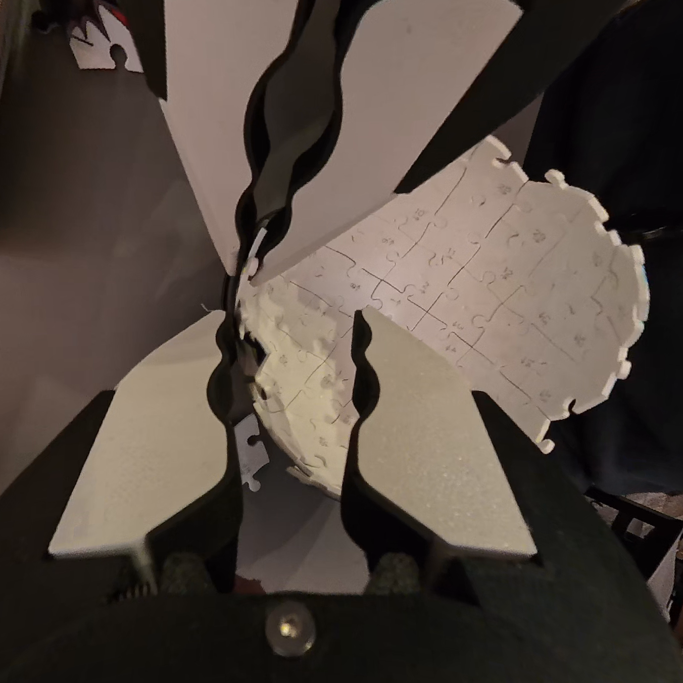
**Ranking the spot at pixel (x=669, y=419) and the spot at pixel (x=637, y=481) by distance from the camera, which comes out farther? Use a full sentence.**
From the camera's viewpoint, the farther of the spot at pixel (x=669, y=419) and the spot at pixel (x=637, y=481) is the spot at pixel (x=637, y=481).

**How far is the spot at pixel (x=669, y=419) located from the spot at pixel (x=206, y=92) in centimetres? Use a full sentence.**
Between the spot at pixel (x=669, y=419) and the spot at pixel (x=206, y=92), the distance is 31.5 cm.

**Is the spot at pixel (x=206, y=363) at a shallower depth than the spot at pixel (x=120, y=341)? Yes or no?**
yes

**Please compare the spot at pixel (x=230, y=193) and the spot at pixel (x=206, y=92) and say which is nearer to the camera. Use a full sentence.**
Between the spot at pixel (x=230, y=193) and the spot at pixel (x=206, y=92), the one more in the foreground is the spot at pixel (x=206, y=92).

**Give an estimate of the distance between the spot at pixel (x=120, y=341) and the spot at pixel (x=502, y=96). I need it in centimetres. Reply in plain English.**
Straight-line distance, the spot at pixel (x=120, y=341) to the spot at pixel (x=502, y=96): 14.4 cm.

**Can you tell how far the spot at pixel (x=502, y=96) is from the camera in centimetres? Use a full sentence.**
From the lens, the spot at pixel (x=502, y=96) is about 8.6 cm away.

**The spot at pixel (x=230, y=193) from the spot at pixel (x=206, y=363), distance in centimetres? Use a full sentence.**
The distance of the spot at pixel (x=230, y=193) from the spot at pixel (x=206, y=363) is about 4.6 cm.

